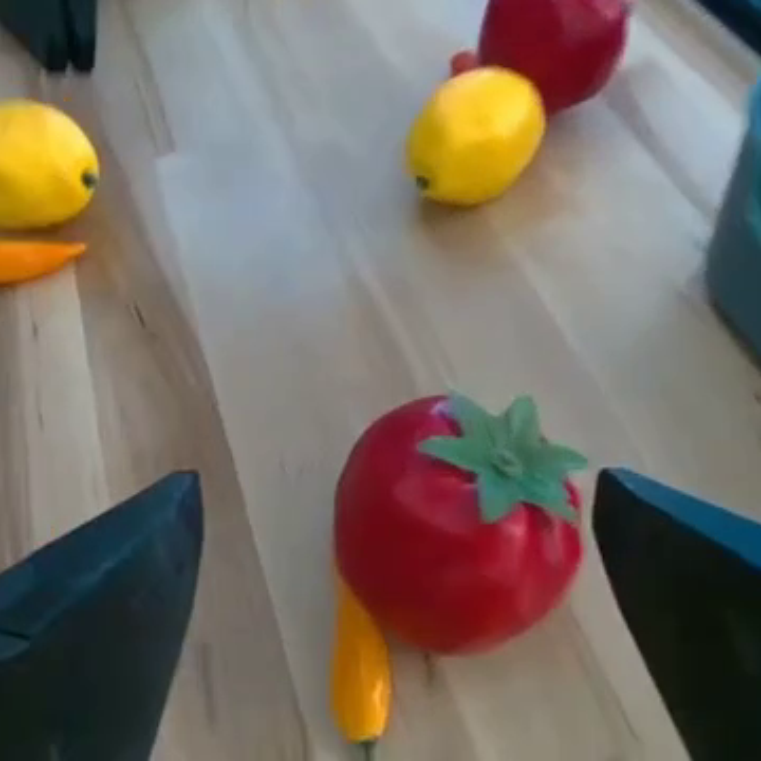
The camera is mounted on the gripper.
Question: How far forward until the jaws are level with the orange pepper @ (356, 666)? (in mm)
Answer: Roughly 59 millimetres ahead of the tips.

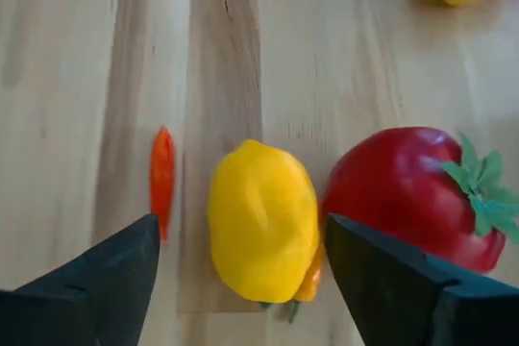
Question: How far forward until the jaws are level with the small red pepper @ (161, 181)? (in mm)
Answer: Roughly 49 millimetres ahead of the tips.

